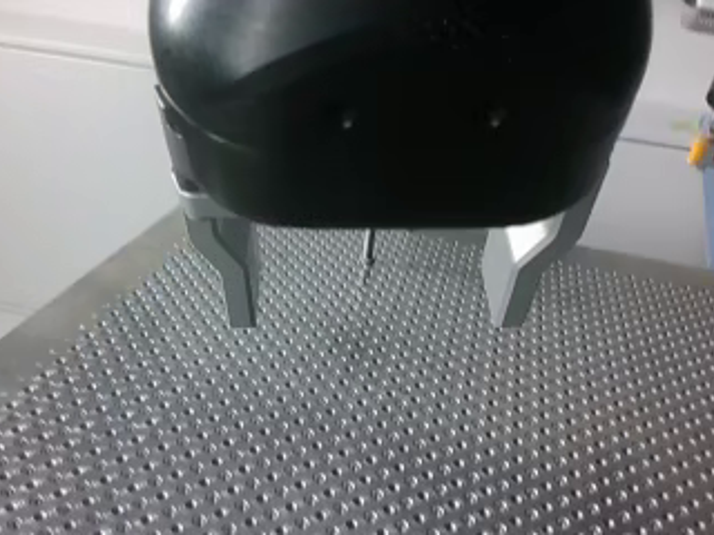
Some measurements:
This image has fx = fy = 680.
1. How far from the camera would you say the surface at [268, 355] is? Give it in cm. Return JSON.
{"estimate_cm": 57.2}
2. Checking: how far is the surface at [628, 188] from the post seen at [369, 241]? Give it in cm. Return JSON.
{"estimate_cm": 69.4}
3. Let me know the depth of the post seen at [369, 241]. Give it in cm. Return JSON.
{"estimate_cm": 74.1}
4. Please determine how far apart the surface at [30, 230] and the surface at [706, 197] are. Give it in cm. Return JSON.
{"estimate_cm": 147.2}
